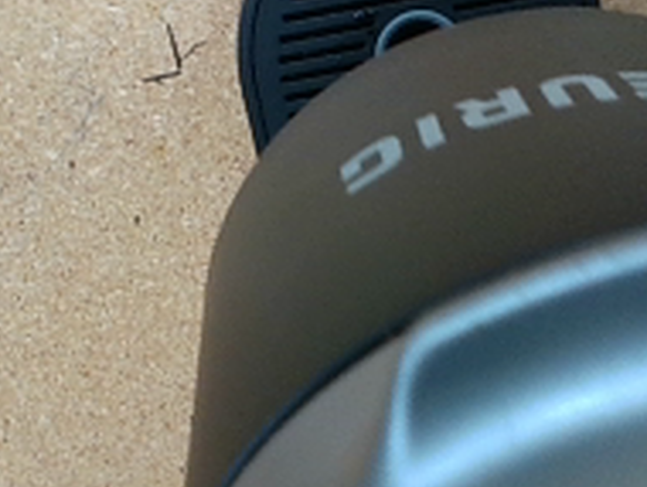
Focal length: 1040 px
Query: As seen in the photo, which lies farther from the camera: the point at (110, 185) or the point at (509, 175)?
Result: the point at (110, 185)
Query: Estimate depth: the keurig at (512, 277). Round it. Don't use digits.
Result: ten centimetres
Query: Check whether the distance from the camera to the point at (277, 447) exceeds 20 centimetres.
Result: no
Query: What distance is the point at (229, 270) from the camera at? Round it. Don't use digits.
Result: sixteen centimetres
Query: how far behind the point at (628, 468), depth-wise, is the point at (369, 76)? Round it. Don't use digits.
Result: five centimetres
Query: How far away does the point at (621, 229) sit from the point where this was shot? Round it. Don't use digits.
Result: ten centimetres
